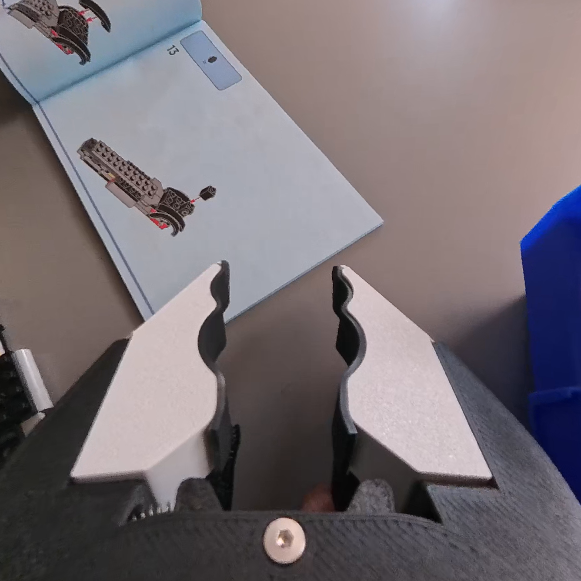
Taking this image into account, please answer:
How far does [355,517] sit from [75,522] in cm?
4.4

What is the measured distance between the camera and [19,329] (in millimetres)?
171

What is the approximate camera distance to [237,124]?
0.689 feet

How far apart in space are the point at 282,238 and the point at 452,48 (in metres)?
0.167

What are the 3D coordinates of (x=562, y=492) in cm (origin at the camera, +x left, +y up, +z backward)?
(-4.8, -3.6, -6.1)

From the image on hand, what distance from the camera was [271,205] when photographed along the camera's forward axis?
187 mm

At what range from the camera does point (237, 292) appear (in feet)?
0.558

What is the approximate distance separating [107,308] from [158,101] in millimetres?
135

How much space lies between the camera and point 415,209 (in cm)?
18.2

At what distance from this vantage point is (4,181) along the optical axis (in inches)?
8.11

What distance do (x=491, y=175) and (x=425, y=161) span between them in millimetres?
34

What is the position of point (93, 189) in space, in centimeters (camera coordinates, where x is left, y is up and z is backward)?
(11.2, 5.7, -19.8)

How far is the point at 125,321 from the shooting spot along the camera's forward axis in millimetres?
169

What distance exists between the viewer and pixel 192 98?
219 millimetres

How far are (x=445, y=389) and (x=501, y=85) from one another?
210 millimetres

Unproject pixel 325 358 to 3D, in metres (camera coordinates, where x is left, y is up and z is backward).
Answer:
(-0.015, -0.031, -0.157)

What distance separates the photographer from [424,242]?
0.175m
